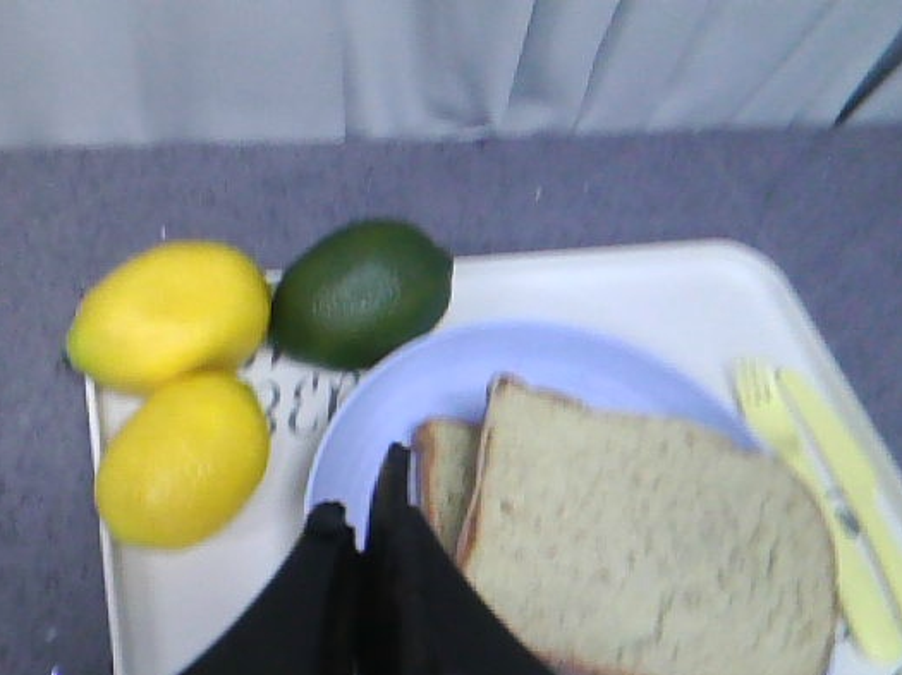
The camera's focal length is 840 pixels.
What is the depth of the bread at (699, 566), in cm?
31.7
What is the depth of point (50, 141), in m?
0.432
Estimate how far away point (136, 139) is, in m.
0.445
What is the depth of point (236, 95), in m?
0.435
